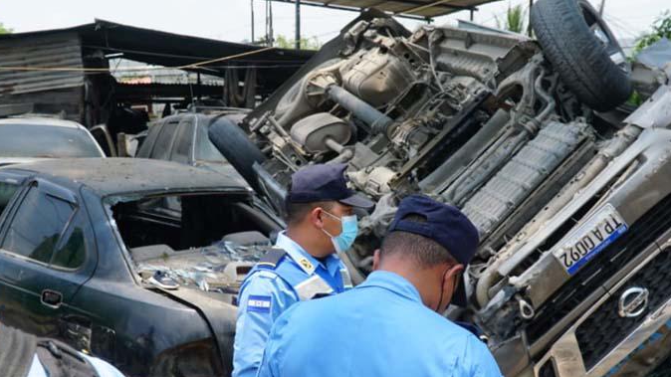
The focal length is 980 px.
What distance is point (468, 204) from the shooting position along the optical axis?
18.4 ft

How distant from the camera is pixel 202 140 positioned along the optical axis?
35.9 ft

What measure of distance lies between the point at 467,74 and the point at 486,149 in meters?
1.09

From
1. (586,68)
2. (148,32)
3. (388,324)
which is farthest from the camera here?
(148,32)

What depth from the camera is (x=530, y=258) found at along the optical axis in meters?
4.79

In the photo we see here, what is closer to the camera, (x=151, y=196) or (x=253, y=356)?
(x=253, y=356)

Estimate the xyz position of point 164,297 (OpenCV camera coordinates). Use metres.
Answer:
(-0.88, 0.56, 5.01)

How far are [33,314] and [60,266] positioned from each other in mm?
337

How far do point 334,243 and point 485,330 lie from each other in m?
1.37

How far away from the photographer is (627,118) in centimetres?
526

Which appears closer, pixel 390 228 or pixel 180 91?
pixel 390 228

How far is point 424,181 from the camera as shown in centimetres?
627

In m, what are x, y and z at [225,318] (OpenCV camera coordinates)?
(-0.56, 0.66, 4.93)

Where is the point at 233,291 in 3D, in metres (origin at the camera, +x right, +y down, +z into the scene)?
(-0.55, 0.55, 5.23)

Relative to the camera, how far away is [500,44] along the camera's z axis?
664 cm

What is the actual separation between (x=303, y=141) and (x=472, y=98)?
1555 millimetres

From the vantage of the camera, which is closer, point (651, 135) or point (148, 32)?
point (651, 135)

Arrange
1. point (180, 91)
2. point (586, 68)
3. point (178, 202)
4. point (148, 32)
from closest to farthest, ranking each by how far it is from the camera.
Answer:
1. point (586, 68)
2. point (178, 202)
3. point (148, 32)
4. point (180, 91)

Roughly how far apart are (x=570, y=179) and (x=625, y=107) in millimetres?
1077

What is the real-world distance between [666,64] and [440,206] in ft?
10.9

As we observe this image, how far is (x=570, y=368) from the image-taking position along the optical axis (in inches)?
183

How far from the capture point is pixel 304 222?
3.52 metres

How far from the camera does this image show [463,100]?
21.5 ft
